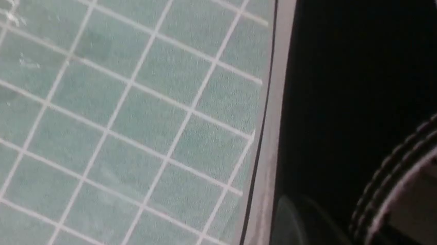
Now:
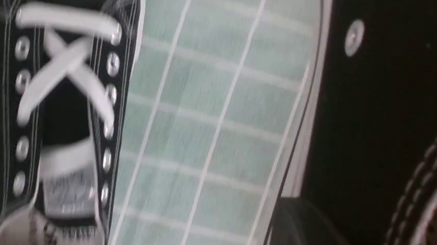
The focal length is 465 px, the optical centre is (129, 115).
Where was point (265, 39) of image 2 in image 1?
out of view
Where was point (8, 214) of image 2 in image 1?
moved
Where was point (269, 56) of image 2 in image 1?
out of view
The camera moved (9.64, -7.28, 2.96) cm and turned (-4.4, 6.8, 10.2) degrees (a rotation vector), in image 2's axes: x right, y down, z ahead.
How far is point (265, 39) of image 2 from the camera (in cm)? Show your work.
Same point in image 1: out of view, so can't triangulate
Depth by eye ≈ 31.6 cm
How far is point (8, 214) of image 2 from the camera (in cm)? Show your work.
Same point in image 1: it moved, so can't triangulate
Depth by eye ≈ 24.0 cm
